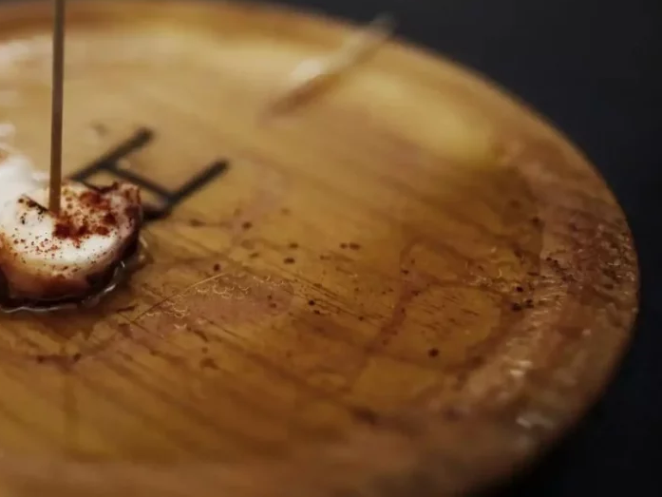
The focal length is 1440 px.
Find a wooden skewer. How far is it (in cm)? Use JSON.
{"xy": [334, 63], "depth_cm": 36.4}
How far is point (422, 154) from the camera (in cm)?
33.5
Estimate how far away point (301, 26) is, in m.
0.37
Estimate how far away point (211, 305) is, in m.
0.29
